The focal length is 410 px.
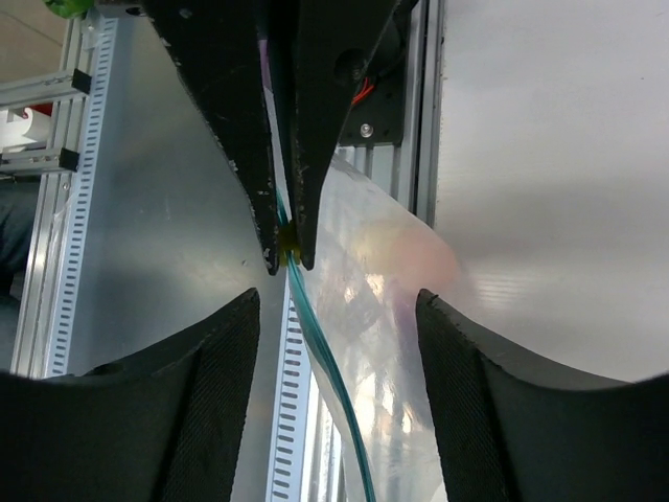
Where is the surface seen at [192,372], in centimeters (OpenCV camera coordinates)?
(-3.1, 2.6, 8.7)

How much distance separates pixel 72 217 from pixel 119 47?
0.276 meters

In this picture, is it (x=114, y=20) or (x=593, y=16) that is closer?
(x=593, y=16)

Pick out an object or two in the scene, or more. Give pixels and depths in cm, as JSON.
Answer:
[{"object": "food", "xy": [413, 256], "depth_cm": 40.8}]

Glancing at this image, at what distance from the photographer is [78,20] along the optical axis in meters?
0.674

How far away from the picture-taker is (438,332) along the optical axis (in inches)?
4.91

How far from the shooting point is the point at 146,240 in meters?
0.561

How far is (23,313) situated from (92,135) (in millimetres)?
304

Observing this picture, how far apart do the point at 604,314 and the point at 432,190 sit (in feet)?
0.621

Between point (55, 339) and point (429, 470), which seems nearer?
point (429, 470)

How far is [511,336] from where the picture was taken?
0.370 metres

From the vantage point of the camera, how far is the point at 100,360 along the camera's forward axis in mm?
567

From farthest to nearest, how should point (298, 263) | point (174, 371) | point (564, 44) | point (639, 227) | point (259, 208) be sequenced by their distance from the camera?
point (564, 44) → point (639, 227) → point (298, 263) → point (259, 208) → point (174, 371)

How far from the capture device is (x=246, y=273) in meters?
0.491

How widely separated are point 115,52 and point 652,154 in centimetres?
72.4

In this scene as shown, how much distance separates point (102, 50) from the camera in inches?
25.40

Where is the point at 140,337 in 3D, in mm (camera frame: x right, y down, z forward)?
(-266, 112, 544)

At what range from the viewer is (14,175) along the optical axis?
681 millimetres
